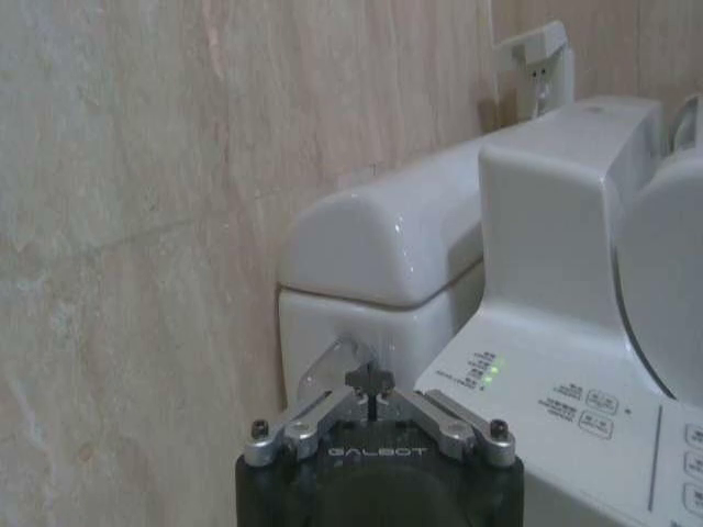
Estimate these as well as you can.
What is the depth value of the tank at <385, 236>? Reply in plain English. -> The depth is 24.4 cm.
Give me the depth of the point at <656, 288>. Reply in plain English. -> Roughly 16.9 cm from the viewpoint.
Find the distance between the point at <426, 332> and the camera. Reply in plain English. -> About 24.3 cm from the camera.
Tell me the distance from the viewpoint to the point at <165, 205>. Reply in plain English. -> It's about 27.1 cm away.
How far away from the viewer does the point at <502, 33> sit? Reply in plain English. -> Roughly 75.6 cm from the viewpoint.
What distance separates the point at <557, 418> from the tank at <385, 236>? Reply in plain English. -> My estimate is 13.1 cm.
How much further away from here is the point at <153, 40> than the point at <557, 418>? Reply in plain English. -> About 11.7 cm.
